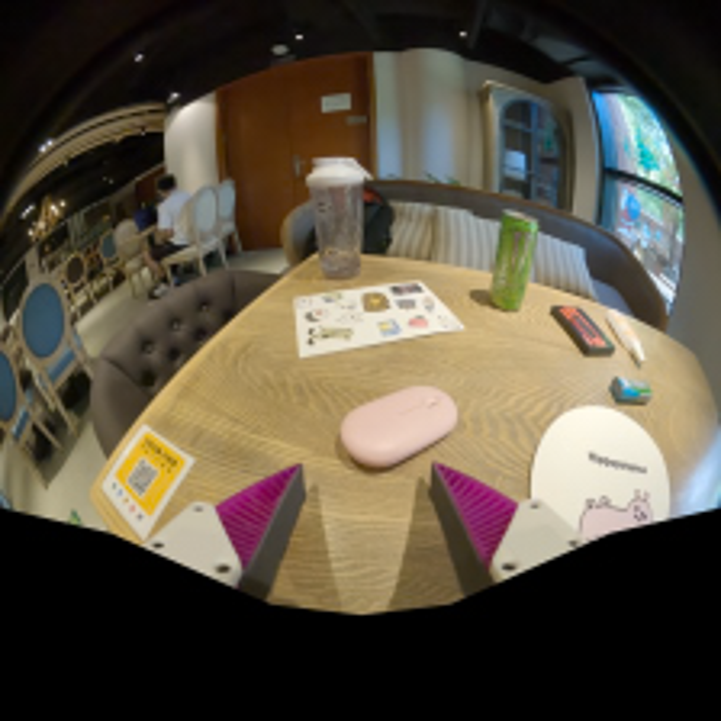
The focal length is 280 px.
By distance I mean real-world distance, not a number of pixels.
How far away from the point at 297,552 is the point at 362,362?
208 mm

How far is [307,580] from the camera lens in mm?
141

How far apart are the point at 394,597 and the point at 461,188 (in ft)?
5.224

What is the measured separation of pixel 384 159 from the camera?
225.5 centimetres

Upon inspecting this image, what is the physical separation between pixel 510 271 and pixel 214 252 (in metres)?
2.899

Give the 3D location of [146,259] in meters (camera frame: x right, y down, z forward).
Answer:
(-2.105, -0.989, 2.005)

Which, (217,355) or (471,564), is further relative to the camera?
(217,355)

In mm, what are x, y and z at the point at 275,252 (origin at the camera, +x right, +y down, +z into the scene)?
(-973, -1218, 2934)

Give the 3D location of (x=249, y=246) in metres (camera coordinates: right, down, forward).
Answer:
(-1.408, -1.436, 3.156)

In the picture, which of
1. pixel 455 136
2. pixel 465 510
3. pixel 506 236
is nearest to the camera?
pixel 465 510

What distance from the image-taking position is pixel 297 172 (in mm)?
2533

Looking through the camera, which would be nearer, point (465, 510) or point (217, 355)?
point (465, 510)

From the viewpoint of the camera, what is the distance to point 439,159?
7.006ft

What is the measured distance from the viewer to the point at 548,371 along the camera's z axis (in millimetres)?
286

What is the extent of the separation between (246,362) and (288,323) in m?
0.089

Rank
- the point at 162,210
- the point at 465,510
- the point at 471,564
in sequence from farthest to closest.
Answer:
the point at 162,210 > the point at 465,510 > the point at 471,564

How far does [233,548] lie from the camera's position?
0.070 m

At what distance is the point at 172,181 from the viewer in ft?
5.771

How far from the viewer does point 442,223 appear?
109.7cm

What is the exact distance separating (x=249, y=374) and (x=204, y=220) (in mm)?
2416

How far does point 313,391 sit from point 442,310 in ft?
0.733

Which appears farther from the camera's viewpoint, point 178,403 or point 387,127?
point 387,127

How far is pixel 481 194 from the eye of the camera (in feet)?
3.838
